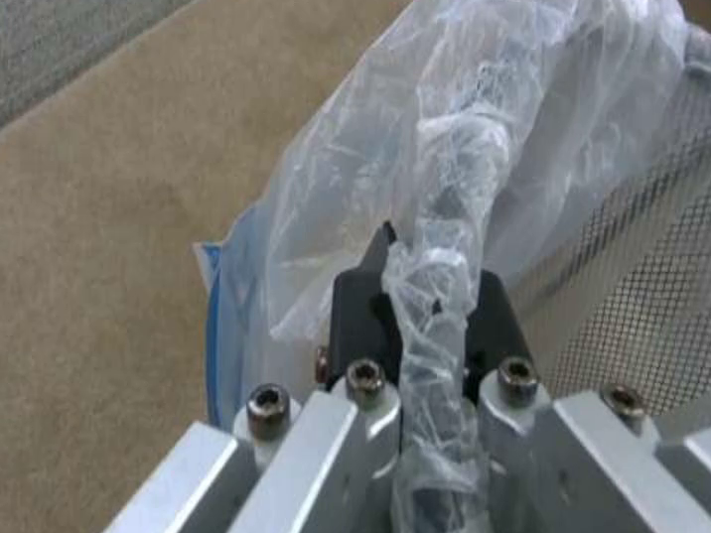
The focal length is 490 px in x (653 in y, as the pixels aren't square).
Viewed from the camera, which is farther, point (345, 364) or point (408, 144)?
point (408, 144)

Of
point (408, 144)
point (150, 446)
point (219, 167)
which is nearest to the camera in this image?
point (408, 144)

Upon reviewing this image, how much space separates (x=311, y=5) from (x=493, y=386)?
0.77 meters

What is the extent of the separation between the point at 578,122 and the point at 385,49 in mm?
64

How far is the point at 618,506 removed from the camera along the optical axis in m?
0.07

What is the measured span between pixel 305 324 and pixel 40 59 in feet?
2.04

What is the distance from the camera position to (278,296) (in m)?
0.16

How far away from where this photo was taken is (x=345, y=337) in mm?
107

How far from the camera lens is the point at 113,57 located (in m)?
0.62

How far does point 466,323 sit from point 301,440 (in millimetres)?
49

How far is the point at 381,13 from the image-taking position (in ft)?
2.70

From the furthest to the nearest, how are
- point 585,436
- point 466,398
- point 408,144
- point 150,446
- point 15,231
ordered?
point 15,231
point 150,446
point 408,144
point 466,398
point 585,436

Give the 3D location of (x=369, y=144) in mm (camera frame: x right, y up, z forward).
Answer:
(5, 28, 149)

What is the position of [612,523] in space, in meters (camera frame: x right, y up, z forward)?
(0.038, -0.029, 0.070)

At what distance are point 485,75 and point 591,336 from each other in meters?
0.14

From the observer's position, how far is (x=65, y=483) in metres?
0.38

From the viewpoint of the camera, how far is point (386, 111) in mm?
146

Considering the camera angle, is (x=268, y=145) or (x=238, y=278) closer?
(x=238, y=278)

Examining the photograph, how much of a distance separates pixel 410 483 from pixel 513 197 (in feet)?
0.29

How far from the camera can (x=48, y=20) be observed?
63.6cm

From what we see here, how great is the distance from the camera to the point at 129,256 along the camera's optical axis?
1.597 feet

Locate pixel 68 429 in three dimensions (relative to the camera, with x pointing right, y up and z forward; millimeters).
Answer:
(-237, -101, 396)

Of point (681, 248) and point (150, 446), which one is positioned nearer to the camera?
point (681, 248)
